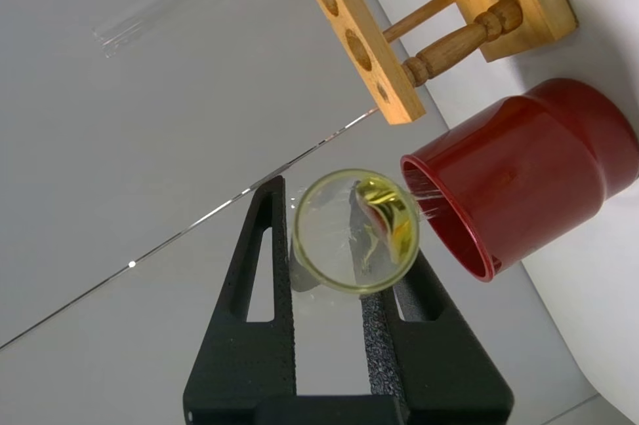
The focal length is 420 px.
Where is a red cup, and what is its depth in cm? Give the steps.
Position in the image: (529, 164)
Opposite edges: (488, 107), (566, 232)
Span in pixels = √((566 − 488)² + (232 − 107)²) = 147 px
Real span ≈ 7.4 cm
Distance = focal length × real span ÷ span in pixels = 420 × 7.4 ÷ 147 = 21.1 cm
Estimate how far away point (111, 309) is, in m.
0.440
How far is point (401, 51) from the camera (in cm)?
40.7
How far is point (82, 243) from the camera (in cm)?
42.4
